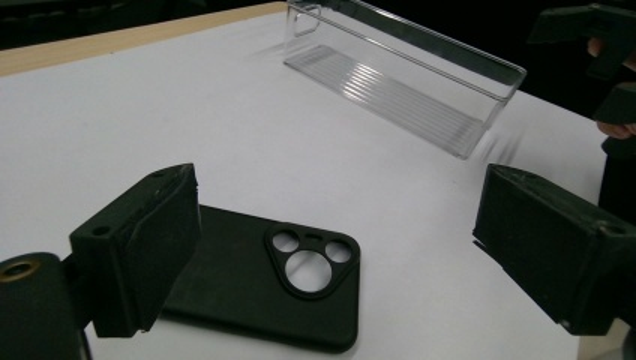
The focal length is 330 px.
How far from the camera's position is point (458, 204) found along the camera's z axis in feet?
0.943

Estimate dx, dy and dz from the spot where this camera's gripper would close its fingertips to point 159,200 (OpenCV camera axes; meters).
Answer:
(-0.048, 0.003, -0.034)

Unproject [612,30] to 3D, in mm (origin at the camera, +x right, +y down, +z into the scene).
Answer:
(212, -108, 233)

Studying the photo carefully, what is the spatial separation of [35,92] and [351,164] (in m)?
0.297

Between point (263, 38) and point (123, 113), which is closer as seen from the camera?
point (123, 113)

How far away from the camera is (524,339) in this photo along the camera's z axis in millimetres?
208

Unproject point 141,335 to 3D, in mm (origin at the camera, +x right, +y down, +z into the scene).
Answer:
(-94, 83, 172)

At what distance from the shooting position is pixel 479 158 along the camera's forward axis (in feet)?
1.131

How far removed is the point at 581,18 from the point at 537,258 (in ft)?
0.866

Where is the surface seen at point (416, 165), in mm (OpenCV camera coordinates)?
(95, -14, 316)

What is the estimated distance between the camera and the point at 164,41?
405 mm

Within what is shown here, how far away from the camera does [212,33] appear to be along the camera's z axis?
444 millimetres

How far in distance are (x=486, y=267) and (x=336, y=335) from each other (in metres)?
0.134

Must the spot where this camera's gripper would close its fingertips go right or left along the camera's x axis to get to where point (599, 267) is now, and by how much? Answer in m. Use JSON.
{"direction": "right", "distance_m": 0.042}

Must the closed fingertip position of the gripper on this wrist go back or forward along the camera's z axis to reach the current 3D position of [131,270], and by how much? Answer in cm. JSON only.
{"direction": "back", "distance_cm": 4.7}

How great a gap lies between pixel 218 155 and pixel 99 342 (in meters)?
0.157

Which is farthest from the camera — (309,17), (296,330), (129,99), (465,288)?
(309,17)

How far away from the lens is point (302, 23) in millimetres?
375

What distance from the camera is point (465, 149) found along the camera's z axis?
0.347 metres

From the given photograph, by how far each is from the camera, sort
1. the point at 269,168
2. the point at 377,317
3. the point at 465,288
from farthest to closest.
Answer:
the point at 269,168, the point at 465,288, the point at 377,317

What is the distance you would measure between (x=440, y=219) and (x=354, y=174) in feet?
0.267

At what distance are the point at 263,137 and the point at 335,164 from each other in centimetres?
7.3

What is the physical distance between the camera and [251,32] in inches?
18.47

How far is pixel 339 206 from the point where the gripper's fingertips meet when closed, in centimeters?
15.2

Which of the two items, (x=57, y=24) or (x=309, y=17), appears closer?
(x=309, y=17)

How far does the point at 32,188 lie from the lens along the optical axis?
0.224 meters

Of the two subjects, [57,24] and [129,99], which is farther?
[57,24]
